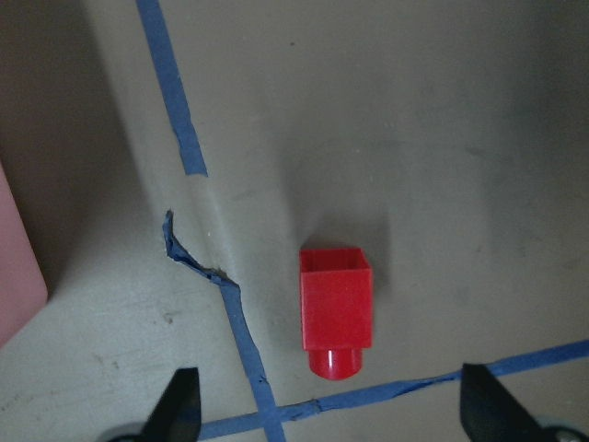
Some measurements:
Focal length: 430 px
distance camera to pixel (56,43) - 191 millimeters
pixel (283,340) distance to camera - 223 millimeters
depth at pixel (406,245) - 212 millimeters
